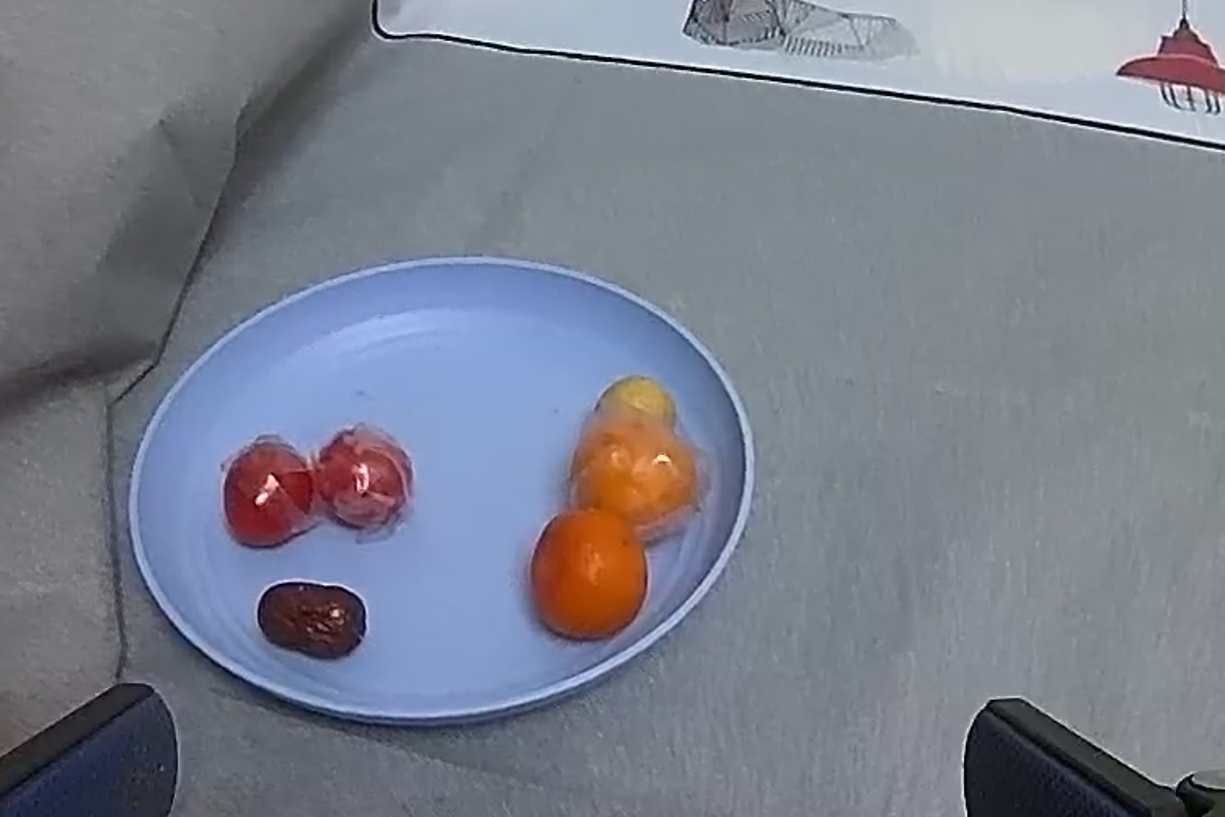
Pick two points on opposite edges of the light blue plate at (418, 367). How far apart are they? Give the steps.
Physical size ~ 19.8 cm
Edges: (132, 538), (751, 446)
Size in the image = sqrt((751 - 132)**2 + (538 - 446)**2) = 626 px
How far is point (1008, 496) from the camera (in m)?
0.394
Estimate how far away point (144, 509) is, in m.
0.372
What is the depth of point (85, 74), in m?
0.404
